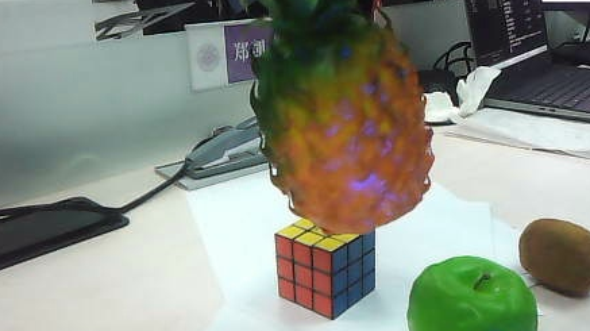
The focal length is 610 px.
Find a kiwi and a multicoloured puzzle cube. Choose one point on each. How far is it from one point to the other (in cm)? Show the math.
Kiwi: at (562, 257), depth ≈ 48.0 cm
Multicoloured puzzle cube: at (326, 268), depth ≈ 44.6 cm
Offset across the image ≈ 18.4 cm
Depth offset = 48.0 - 44.6 = 3.4 cm
Straight-line distance = √(offset across the image² + depth offset²) = √(18.4² + 3.4²) = 18.7 cm
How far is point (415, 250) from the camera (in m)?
0.56
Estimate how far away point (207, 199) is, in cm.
68.4
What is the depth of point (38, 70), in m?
0.68
